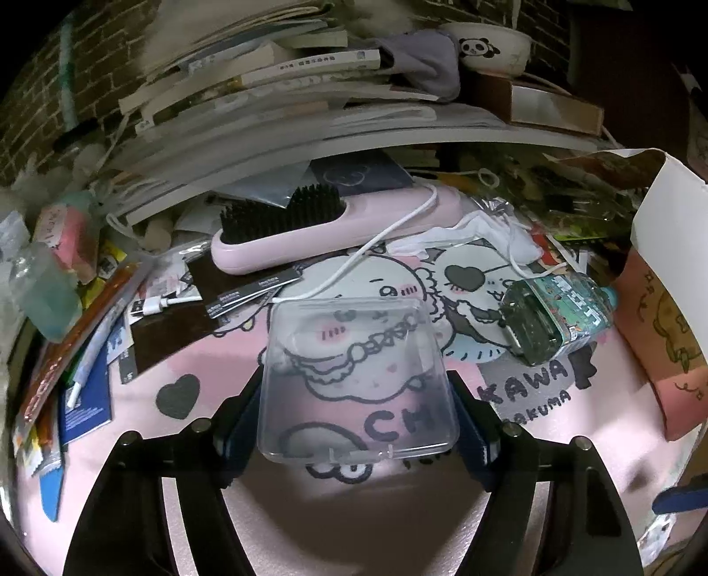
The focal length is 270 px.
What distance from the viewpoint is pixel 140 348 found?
5.17 inches

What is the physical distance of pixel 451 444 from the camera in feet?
0.32

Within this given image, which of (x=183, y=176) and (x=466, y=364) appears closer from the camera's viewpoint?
(x=466, y=364)

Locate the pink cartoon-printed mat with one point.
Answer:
(186, 363)

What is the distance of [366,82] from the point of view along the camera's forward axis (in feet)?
0.60

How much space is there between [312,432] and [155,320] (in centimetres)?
12.8

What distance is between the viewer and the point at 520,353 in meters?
0.13

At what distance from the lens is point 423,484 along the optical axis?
0.09 metres

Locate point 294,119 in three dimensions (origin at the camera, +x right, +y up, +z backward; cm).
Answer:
(-4.5, 13.8, -16.9)

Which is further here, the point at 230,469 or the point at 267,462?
the point at 267,462

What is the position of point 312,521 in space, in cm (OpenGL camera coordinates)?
(-1.6, -8.7, -8.2)

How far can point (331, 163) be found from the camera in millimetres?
223

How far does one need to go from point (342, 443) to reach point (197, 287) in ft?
0.45

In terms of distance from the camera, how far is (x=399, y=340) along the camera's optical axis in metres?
0.14

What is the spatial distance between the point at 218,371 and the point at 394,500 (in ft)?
0.34

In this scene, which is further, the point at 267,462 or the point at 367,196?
the point at 367,196

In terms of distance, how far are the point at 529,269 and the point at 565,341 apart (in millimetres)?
86

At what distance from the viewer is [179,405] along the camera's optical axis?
112 mm

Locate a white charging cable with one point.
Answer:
(353,259)
